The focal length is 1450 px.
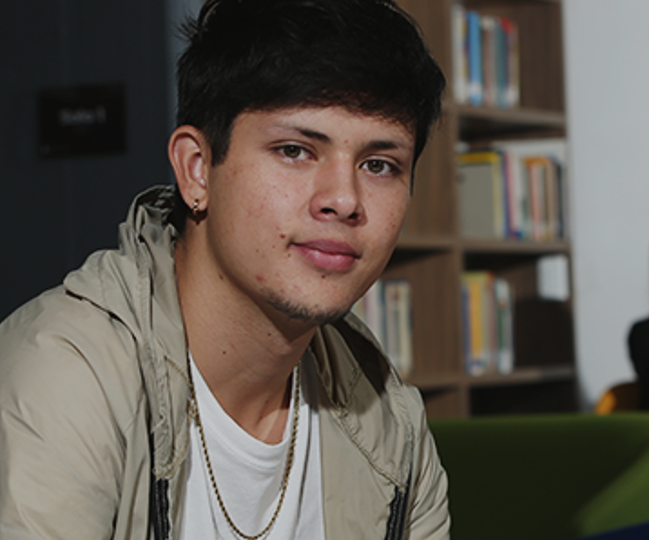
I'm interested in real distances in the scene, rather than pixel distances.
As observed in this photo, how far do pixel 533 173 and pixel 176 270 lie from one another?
4098mm

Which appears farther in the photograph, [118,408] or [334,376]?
[334,376]

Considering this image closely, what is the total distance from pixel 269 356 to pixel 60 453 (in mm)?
275

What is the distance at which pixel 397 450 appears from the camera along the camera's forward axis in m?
1.40

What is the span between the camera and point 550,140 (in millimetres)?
5506

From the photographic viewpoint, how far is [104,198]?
326 centimetres

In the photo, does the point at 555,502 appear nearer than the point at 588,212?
Yes

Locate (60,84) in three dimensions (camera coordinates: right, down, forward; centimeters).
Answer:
(-60, -43, 333)

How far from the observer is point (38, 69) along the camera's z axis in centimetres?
338

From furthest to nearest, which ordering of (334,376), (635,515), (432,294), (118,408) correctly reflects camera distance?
1. (432,294)
2. (635,515)
3. (334,376)
4. (118,408)

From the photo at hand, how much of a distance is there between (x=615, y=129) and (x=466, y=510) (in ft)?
10.2

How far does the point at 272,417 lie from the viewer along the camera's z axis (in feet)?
4.55

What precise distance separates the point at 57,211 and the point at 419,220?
1.77 metres

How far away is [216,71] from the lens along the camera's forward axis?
1.31 metres

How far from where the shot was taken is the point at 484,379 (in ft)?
16.1

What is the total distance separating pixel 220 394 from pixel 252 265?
13 centimetres

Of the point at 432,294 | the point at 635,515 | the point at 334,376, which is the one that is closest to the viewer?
the point at 334,376

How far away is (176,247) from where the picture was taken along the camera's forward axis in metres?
1.38

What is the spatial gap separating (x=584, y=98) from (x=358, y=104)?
178 inches

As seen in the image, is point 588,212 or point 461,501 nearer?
point 461,501

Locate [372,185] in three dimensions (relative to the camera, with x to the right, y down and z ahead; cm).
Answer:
(4, -8, 131)

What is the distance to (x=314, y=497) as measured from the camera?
137cm

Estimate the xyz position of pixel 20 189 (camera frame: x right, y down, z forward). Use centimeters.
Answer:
(-71, -19, 339)
